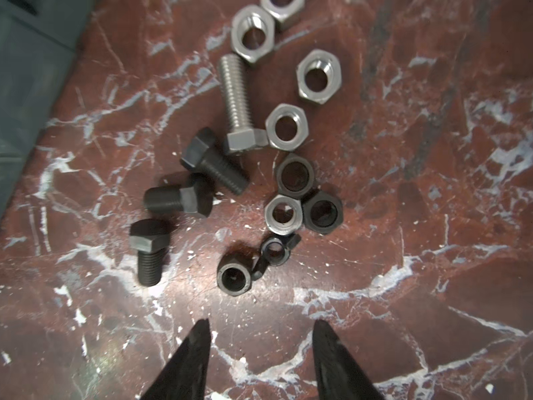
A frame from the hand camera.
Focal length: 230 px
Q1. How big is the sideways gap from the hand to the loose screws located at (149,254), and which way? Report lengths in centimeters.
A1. 6.9 cm left

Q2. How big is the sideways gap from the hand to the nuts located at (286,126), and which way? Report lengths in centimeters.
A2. 1.9 cm right

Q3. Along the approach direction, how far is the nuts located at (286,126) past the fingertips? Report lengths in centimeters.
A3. 8.5 cm

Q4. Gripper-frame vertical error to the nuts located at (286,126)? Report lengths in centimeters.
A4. 6.3 cm up

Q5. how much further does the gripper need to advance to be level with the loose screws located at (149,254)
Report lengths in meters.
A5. 0.055 m

